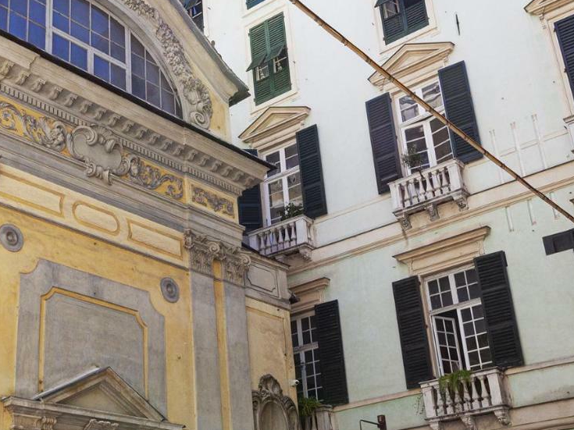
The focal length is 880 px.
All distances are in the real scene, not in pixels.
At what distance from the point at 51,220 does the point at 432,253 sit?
24.1 ft

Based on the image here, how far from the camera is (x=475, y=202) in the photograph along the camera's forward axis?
16.2 meters

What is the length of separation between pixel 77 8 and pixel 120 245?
417 cm

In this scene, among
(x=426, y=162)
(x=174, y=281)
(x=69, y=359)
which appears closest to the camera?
(x=69, y=359)

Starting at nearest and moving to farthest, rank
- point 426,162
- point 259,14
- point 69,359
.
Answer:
1. point 69,359
2. point 426,162
3. point 259,14

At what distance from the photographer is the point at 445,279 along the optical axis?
1636 centimetres

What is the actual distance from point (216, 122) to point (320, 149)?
321 cm

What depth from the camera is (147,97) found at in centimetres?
1513

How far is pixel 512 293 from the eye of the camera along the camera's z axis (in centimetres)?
1530

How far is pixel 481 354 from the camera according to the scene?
15529mm

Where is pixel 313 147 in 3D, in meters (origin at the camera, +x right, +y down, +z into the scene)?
(0.55, -1.41, 18.70)

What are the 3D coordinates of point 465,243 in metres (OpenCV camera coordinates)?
(3.16, 0.51, 16.03)

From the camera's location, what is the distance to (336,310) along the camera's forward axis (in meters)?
17.3

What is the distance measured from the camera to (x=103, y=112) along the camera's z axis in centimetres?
1332

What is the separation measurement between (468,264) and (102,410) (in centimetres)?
737

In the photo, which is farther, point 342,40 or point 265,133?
point 265,133

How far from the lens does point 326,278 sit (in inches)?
692

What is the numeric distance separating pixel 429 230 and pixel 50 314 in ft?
25.4

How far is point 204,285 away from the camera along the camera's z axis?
14326 millimetres

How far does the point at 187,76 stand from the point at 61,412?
6.94m

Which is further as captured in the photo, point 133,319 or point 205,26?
point 205,26

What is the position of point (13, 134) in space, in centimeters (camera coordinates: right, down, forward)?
(-382, -113, 1205)

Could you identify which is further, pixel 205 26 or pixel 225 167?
pixel 205 26
